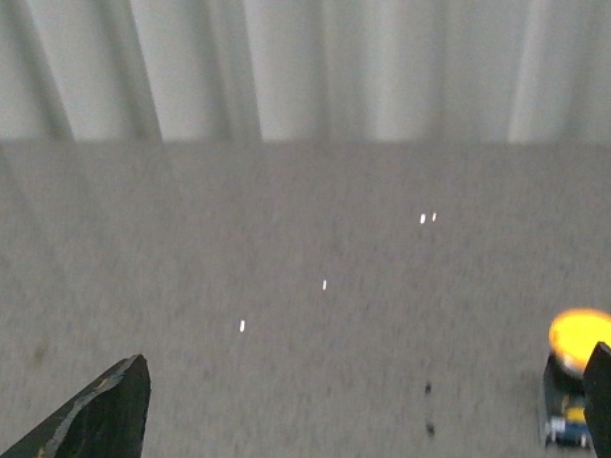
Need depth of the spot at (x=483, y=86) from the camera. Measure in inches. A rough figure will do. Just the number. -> 24
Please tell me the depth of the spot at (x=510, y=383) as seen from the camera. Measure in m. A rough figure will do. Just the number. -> 0.32
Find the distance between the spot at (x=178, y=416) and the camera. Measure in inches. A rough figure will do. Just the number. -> 13
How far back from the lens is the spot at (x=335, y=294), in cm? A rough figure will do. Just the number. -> 41
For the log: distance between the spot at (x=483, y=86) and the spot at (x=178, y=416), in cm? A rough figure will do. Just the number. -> 50
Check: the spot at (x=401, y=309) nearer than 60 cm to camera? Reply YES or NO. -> YES
